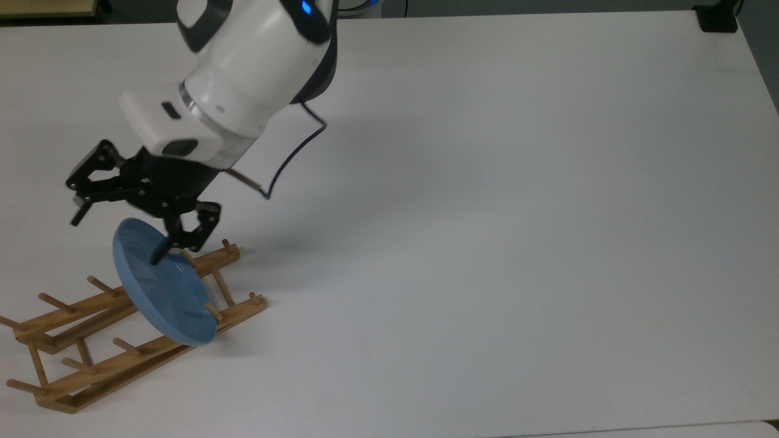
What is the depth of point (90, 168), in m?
0.547
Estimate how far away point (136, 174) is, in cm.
55.9
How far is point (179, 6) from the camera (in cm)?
53.8
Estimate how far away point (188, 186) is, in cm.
55.1
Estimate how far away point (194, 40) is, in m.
0.518
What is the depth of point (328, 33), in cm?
50.2
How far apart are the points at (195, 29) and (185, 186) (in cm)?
15.2
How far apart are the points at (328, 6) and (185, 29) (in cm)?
17.1
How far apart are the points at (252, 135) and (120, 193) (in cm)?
15.6
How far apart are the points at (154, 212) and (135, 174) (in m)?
0.050
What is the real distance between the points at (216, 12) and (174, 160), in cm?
14.6
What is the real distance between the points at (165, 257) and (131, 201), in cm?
8.3
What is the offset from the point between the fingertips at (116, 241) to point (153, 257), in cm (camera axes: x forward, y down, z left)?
2.0, 1.9, -3.3
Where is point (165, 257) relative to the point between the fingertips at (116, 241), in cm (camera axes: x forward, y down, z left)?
1.5, 1.9, -4.9
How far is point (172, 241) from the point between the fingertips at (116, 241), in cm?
6.4
